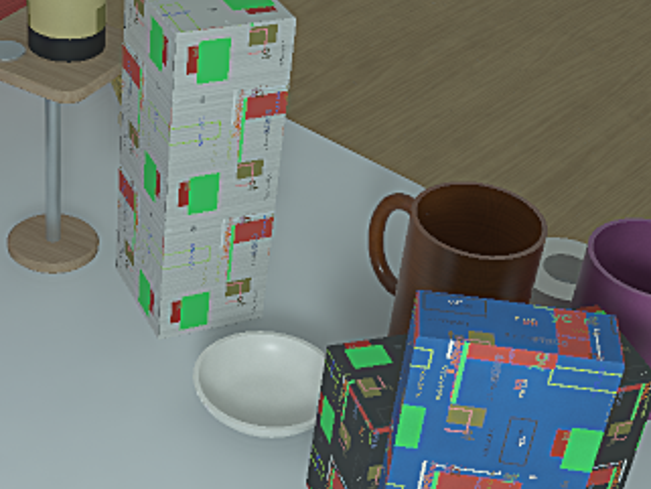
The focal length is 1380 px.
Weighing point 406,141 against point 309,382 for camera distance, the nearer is point 309,382.
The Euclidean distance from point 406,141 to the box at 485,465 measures 1.830 metres.
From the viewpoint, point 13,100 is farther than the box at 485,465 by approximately 0.426 metres.
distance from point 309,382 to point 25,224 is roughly 0.227 metres
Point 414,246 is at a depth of 0.776 metres.
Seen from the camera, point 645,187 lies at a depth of 2.375 metres.
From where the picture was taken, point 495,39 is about 2.768 metres away.
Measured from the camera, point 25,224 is 0.891 metres away.
